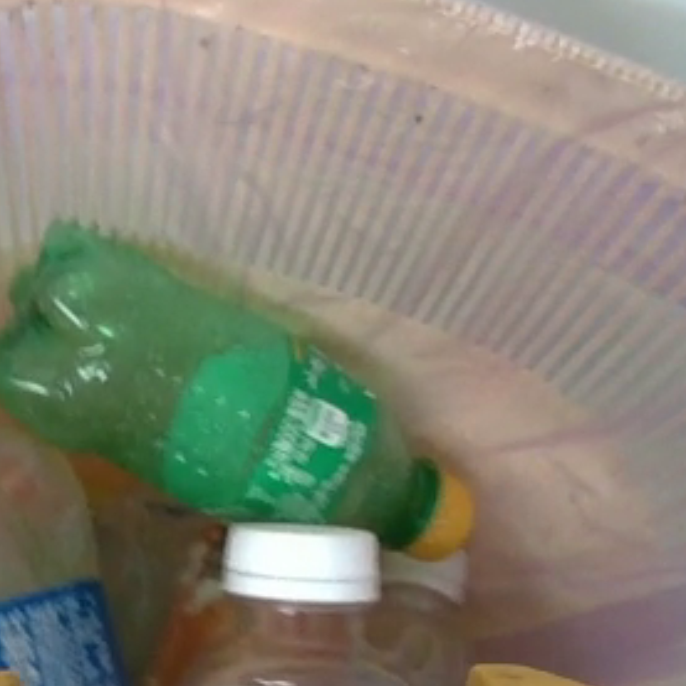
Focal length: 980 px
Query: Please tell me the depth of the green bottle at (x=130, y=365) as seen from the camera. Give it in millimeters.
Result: 264 millimeters
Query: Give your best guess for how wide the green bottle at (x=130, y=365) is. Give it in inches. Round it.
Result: 2 inches
